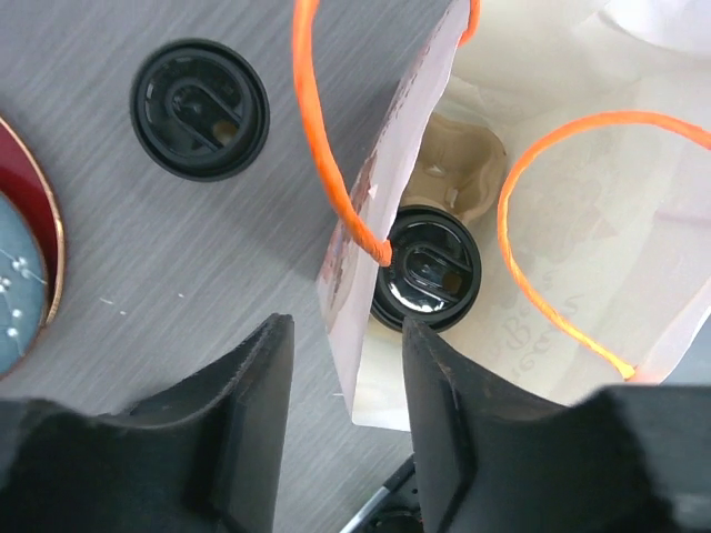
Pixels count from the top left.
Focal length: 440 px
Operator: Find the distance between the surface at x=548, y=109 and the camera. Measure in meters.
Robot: The depth is 0.309 meters.
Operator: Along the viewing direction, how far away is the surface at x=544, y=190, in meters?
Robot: 0.298 meters or so.
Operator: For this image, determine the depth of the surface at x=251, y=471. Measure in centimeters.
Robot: I'd estimate 8.0 centimeters.
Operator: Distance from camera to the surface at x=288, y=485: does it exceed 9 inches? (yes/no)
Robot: yes
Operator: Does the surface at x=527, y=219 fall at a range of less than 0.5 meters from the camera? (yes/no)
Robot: yes
